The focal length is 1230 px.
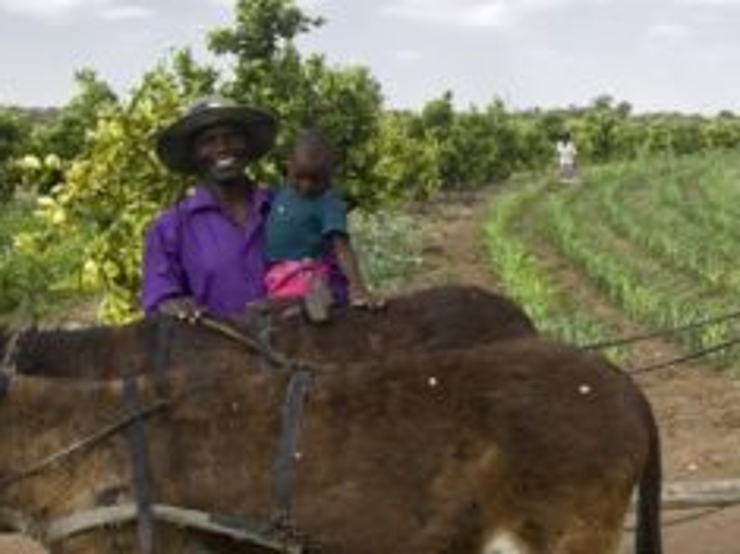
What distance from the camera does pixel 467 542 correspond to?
4008mm

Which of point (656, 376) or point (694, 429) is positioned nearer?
point (694, 429)

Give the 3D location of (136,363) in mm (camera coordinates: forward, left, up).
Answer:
(5040, 891, -341)

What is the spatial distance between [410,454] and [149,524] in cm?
82

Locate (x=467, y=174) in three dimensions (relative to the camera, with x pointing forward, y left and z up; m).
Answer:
(38.72, -3.09, 3.22)

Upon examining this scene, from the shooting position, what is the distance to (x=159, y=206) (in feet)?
31.2

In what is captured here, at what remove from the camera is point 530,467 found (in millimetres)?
3958

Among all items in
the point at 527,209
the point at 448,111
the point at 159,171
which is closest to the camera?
the point at 159,171

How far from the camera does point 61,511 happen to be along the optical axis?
162 inches

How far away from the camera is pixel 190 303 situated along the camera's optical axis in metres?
5.54

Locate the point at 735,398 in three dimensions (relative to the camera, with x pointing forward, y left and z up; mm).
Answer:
(10742, -3290, -1098)

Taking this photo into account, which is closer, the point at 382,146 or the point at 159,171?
the point at 159,171

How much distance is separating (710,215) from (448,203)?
40.2ft

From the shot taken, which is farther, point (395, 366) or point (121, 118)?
point (121, 118)

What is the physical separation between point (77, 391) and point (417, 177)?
2375 centimetres

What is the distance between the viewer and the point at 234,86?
11725mm

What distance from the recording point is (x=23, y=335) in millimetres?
4509

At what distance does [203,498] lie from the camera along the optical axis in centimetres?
403

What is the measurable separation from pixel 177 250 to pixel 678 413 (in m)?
5.86

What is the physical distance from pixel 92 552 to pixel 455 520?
3.69 ft

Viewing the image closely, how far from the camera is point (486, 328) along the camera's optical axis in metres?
5.61

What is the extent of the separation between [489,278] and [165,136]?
1352 centimetres

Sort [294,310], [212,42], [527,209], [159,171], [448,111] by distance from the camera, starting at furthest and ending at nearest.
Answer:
[448,111]
[527,209]
[212,42]
[159,171]
[294,310]
